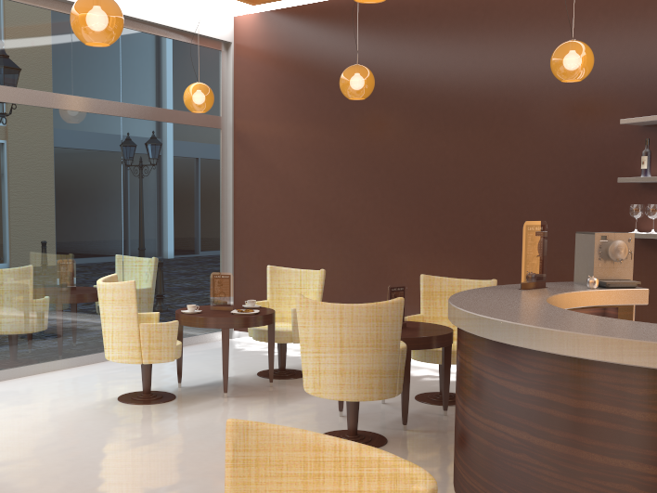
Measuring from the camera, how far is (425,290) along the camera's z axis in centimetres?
714

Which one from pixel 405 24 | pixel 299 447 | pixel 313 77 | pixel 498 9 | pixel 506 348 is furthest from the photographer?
pixel 313 77

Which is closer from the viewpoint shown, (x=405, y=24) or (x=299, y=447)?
(x=299, y=447)

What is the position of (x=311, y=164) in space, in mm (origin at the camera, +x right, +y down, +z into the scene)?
(-193, -900, 9149)

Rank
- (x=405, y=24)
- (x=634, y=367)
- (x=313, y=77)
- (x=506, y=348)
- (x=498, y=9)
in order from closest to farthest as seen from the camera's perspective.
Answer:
(x=634, y=367) < (x=506, y=348) < (x=498, y=9) < (x=405, y=24) < (x=313, y=77)

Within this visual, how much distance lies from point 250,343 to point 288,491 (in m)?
7.49

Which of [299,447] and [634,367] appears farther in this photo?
[634,367]

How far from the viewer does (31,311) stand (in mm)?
7554

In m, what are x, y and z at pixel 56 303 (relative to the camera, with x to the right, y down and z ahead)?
(-2.62, 0.54, 7.79)

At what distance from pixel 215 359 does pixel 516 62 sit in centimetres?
413

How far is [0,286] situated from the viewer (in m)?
7.28

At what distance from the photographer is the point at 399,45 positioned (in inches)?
332

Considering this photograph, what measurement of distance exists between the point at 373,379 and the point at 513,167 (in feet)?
10.3

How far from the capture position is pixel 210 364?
8243 millimetres

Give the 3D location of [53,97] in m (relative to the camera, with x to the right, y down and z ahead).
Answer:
(-2.58, -1.40, 7.70)

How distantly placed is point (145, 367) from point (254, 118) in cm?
387

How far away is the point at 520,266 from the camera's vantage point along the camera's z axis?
24.8ft

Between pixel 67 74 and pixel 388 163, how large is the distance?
10.8ft

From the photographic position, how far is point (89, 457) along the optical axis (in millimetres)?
5107

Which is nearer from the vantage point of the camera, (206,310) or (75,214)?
(206,310)

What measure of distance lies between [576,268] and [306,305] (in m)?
1.79

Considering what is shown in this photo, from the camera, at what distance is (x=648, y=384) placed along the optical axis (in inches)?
124

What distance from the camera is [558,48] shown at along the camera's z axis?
5968mm
